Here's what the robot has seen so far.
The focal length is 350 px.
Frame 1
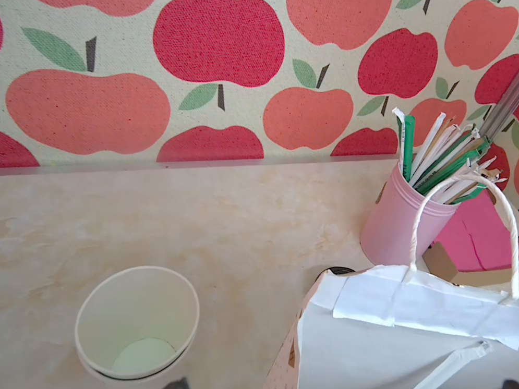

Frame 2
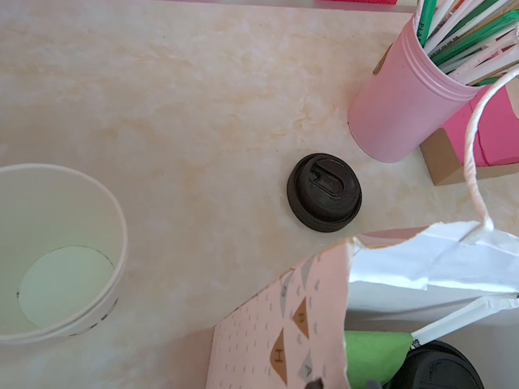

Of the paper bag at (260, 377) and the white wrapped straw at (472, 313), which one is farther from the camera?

The white wrapped straw is farther.

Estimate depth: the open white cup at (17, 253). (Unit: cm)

About 28.7 cm.

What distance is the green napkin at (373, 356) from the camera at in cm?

That's 21.3 cm.

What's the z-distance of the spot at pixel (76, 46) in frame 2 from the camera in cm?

42.0 cm, roughly.

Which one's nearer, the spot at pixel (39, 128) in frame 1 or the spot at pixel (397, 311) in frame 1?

The closer one is the spot at pixel (397, 311) in frame 1.

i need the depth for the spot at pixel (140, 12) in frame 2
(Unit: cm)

That's 45.6 cm.

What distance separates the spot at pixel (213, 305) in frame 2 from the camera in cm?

About 34.6 cm.

